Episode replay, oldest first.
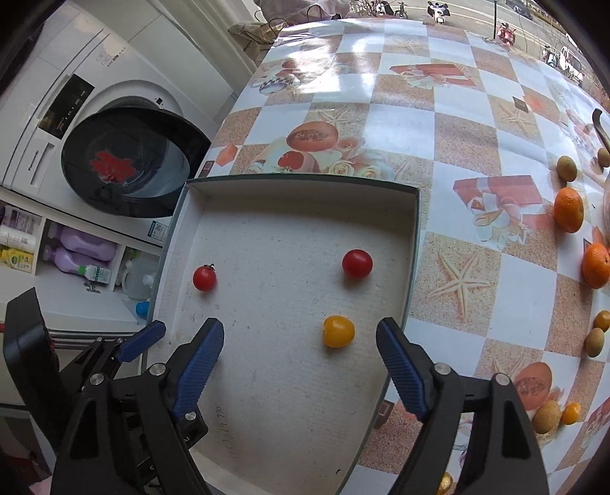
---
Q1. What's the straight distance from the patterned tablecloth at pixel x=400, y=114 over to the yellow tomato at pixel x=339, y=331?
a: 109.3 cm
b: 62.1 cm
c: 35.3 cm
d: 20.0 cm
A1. d

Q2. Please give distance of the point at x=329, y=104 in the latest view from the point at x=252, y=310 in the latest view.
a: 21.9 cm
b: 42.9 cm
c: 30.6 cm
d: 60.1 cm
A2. a

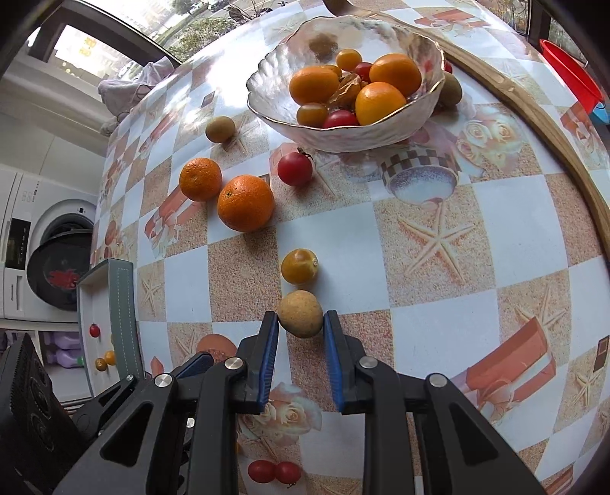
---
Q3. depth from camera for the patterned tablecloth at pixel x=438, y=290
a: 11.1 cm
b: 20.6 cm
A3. a

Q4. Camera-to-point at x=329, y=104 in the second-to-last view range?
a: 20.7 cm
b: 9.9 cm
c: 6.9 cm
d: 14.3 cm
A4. a

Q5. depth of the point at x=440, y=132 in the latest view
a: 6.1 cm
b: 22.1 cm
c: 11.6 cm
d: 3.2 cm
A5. c

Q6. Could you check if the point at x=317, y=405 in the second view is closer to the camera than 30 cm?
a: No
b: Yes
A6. b

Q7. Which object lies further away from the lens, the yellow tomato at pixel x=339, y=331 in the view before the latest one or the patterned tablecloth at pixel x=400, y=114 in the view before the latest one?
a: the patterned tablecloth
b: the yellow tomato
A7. a

